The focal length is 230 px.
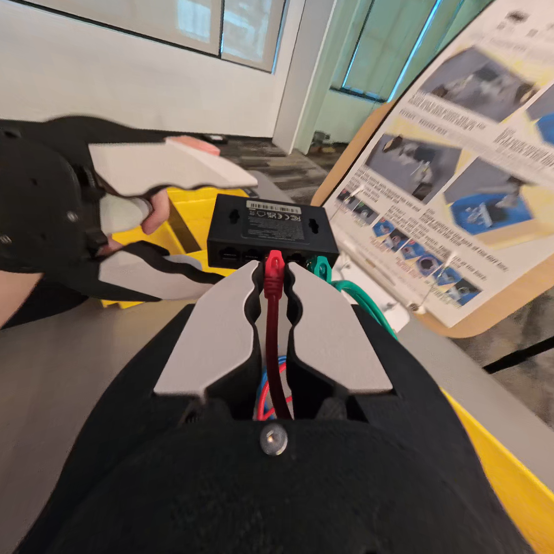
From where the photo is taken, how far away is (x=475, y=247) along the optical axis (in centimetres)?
31.2

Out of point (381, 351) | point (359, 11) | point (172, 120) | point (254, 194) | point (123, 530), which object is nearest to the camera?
point (123, 530)

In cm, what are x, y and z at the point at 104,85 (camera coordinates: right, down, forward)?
(-150.8, -167.2, 203.3)

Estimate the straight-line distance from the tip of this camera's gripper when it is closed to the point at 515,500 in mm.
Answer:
415

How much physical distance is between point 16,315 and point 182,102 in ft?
9.672

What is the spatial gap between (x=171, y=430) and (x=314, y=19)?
12.310 ft

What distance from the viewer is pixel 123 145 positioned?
0.127 meters

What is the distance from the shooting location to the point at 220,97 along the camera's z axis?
2.652 meters

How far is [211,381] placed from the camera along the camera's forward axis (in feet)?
0.216

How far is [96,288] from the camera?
0.154 m

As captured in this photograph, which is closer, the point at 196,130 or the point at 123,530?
the point at 123,530

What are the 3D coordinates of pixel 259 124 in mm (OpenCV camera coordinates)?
(-242, -2077, 3166)

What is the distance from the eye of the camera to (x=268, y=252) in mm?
145

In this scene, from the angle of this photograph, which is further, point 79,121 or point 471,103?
point 471,103

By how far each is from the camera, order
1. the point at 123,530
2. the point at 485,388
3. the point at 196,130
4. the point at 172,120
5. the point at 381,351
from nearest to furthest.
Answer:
the point at 123,530
the point at 381,351
the point at 485,388
the point at 172,120
the point at 196,130

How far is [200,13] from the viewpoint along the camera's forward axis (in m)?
2.146

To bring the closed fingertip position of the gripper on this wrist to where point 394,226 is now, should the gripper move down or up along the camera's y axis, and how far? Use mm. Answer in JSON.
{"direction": "up", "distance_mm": 74}

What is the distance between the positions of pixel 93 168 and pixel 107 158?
0.035 feet

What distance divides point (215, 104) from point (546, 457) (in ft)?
11.292

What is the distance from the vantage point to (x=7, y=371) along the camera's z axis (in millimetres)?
278

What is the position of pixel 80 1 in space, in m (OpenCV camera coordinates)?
(-1.450, -2.026, 1.712)

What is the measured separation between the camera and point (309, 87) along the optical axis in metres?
2.790

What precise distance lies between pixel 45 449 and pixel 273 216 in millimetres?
339

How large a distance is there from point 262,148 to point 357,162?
125.21 inches

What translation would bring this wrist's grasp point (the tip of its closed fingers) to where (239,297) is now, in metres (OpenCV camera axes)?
(-0.015, 0.016, -0.046)

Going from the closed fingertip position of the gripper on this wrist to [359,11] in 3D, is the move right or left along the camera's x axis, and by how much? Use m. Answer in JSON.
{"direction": "right", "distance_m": 1.084}
